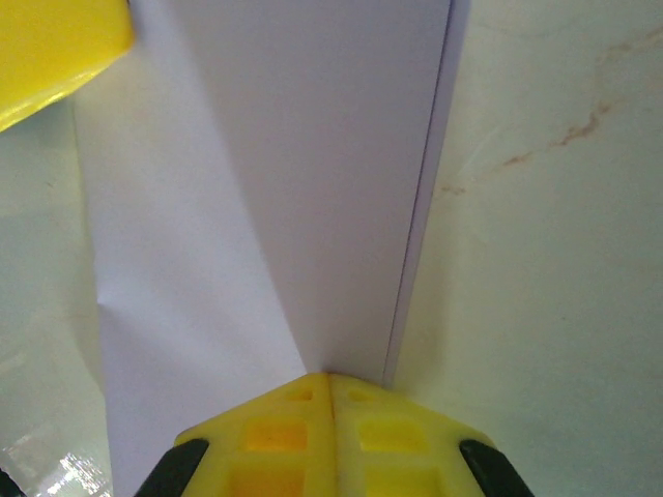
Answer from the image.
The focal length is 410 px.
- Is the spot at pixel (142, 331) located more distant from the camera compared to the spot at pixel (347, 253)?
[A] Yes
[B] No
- [A]
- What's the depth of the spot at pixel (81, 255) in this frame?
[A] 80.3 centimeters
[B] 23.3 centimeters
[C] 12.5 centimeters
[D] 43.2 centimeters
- [C]
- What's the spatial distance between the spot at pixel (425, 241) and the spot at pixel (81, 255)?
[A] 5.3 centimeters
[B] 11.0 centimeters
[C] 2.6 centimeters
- [B]
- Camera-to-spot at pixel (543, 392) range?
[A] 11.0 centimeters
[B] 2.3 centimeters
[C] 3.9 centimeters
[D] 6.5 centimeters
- [D]
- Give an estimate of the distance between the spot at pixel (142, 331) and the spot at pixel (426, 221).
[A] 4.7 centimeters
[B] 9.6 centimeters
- [B]
